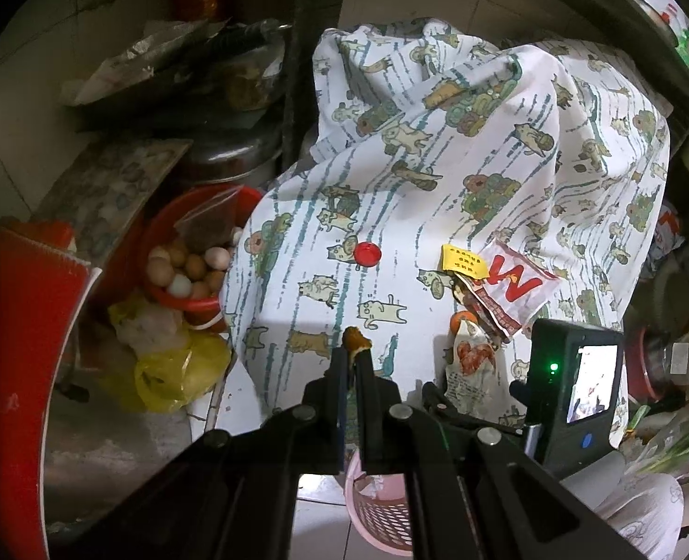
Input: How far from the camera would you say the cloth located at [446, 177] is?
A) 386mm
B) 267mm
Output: B) 267mm
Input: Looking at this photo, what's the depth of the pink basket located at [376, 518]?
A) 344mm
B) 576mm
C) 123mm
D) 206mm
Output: A) 344mm
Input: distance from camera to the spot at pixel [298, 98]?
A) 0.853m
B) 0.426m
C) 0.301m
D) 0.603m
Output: B) 0.426m
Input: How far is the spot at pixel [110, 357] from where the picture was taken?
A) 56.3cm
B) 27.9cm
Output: B) 27.9cm
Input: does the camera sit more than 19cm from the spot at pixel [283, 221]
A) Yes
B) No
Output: A) Yes
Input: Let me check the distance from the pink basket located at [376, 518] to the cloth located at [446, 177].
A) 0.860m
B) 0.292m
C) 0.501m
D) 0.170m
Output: C) 0.501m
